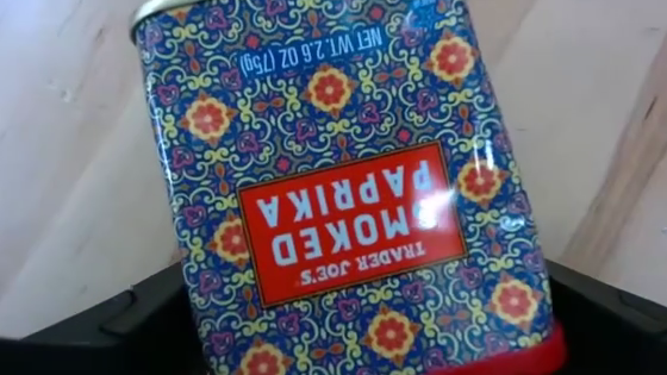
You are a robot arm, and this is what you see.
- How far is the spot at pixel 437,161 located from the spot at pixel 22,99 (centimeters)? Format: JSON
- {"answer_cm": 12.1}
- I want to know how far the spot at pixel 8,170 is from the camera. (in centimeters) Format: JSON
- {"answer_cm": 11.1}
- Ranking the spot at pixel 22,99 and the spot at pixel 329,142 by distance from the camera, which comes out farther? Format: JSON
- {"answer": "spot at pixel 22,99"}
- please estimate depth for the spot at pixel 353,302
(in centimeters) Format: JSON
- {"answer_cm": 6.7}
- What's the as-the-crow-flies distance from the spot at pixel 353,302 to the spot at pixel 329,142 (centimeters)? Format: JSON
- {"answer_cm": 2.8}
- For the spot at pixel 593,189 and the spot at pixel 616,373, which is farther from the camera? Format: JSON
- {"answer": "spot at pixel 593,189"}
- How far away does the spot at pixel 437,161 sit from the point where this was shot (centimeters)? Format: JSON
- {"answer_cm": 6.9}
